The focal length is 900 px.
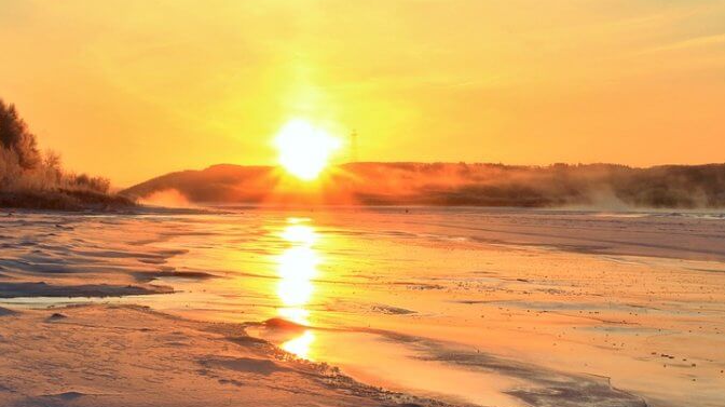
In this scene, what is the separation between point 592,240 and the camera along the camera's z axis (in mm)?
22721

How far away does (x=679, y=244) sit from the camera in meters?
20.8

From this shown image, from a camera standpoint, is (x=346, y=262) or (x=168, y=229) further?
(x=168, y=229)

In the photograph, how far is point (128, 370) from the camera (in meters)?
5.04

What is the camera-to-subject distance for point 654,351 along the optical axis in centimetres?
670

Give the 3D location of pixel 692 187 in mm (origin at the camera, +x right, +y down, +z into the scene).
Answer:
(28855, -1422, 79494)

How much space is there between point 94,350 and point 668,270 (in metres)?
10.6

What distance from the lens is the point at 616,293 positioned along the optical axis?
35.2 ft

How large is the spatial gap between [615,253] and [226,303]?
440 inches

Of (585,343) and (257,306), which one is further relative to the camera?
(257,306)

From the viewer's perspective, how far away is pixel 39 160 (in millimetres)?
44894

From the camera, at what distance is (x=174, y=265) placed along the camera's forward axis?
12908 mm

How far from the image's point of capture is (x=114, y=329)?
648cm

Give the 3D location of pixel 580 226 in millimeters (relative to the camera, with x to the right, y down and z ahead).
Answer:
(7524, 779, 31255)

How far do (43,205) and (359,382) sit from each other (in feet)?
101

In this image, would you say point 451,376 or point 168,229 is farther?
point 168,229

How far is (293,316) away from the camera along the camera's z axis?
8.01 meters

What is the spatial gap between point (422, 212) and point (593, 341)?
44.1 metres

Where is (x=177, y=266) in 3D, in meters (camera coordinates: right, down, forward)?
(-2.62, 0.88, 12.76)

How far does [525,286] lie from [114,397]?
24.9 feet

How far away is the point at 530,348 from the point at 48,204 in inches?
1175

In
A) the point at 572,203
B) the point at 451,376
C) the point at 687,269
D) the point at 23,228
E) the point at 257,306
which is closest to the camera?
the point at 451,376

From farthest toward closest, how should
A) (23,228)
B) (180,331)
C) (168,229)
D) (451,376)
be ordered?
(168,229) → (23,228) → (180,331) → (451,376)
